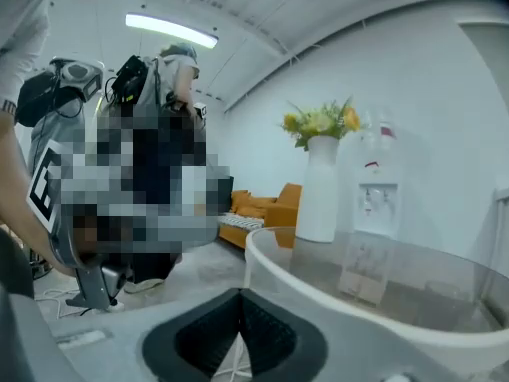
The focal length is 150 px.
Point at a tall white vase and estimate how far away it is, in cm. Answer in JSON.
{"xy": [318, 200], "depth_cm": 30.6}
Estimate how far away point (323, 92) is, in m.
1.292
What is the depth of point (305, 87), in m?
1.489
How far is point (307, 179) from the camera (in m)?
0.332
